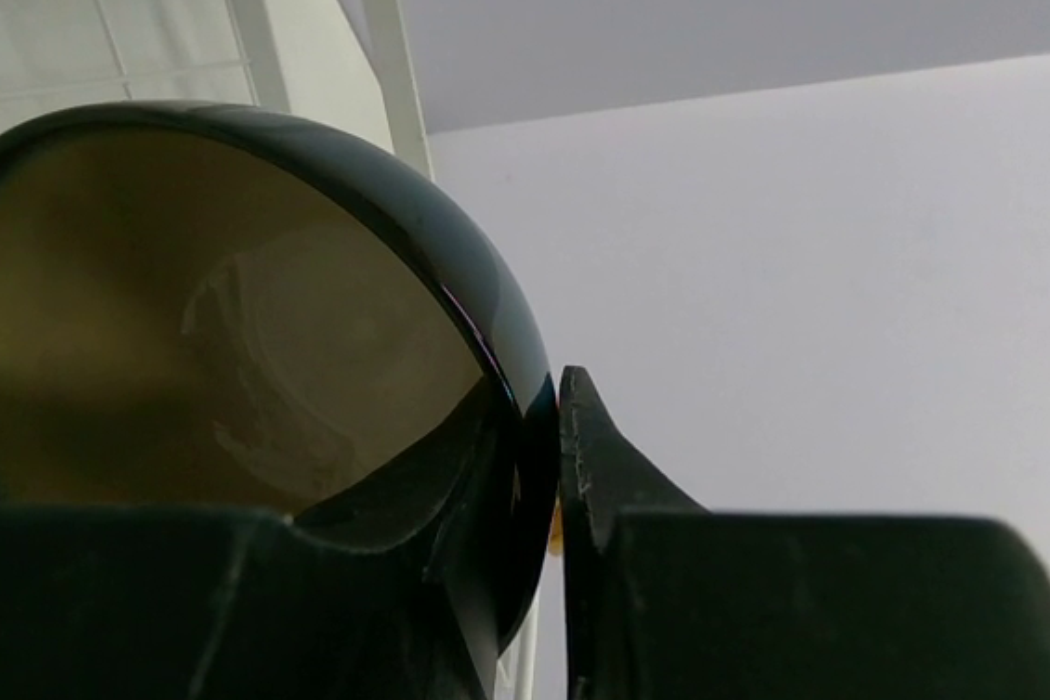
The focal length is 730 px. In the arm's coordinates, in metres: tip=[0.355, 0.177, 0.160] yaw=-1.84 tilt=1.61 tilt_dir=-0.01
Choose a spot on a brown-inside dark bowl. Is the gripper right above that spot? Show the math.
Brown-inside dark bowl: pixel (194, 335)
Going straight down, the gripper lands at: (147, 424)
Gap right in the image ≈ -0.014 m, ignoring height (the point only appears right of the landing spot because of the viewpoint)
Gap up in the image ≈ 0.012 m
Image right, in the arm's axes = (cos(yaw), sin(yaw)) = (cos(-1.84), sin(-1.84)) = (-0.266, -0.964)
Image up, in the arm's axes = (-sin(yaw), cos(yaw)) = (0.964, -0.266)
Move = gap right × image right + gap up × image up = -0.014 × (-0.266, -0.964) + 0.012 × (0.964, -0.266) = (0.015, 0.010) m
Target = tip + move = (0.355, 0.177) + (0.015, 0.010) = (0.370, 0.187) m
Distance to move = √(0.015² + 0.010²) = 0.018 m
Lined up (within 0.02 m)? 0.018 < 0.02, so yes
